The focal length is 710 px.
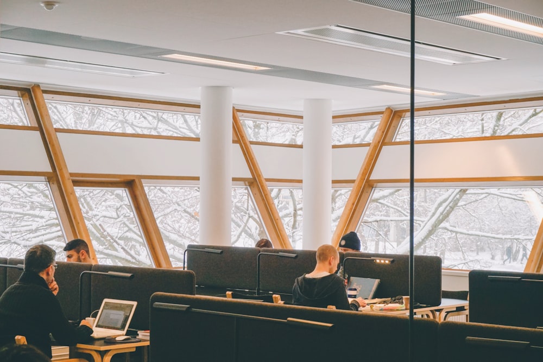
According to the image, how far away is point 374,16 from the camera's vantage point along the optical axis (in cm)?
525

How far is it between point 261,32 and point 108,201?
441cm

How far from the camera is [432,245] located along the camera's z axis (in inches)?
407

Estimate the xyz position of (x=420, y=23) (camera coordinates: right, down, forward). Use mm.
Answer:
(1138, -1211, 5477)

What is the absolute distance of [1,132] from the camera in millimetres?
8477

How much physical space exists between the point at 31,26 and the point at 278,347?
3998 mm

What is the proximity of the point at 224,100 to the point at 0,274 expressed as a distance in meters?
3.88

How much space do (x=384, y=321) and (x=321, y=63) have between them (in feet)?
16.2

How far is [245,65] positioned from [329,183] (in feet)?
9.43

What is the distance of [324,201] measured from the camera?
384 inches

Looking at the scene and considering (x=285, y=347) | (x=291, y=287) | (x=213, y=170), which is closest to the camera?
(x=285, y=347)

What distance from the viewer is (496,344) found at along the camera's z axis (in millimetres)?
2336

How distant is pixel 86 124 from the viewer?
9.27 meters

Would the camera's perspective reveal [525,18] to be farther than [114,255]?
No

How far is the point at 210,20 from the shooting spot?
5496 millimetres

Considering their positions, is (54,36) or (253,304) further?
(54,36)

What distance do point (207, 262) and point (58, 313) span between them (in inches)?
122

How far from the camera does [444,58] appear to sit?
22.7ft

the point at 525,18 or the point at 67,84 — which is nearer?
the point at 525,18

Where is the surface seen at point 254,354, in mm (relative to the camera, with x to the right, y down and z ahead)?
(-68, 710, 2920)

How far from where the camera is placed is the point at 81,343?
14.6 feet

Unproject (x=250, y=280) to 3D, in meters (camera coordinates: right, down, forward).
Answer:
(-0.21, 0.97, 6.91)

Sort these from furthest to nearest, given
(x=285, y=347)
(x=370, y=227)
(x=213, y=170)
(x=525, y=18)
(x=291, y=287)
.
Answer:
(x=370, y=227) → (x=213, y=170) → (x=291, y=287) → (x=525, y=18) → (x=285, y=347)
